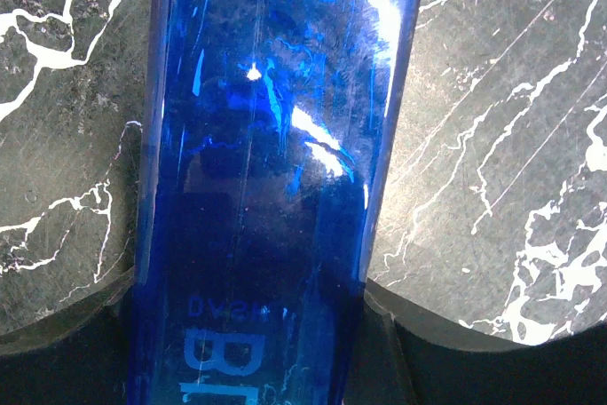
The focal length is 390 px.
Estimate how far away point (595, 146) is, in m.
0.16
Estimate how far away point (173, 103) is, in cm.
9.1
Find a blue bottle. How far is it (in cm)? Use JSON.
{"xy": [277, 73], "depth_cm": 9.0}
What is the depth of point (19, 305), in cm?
15.3
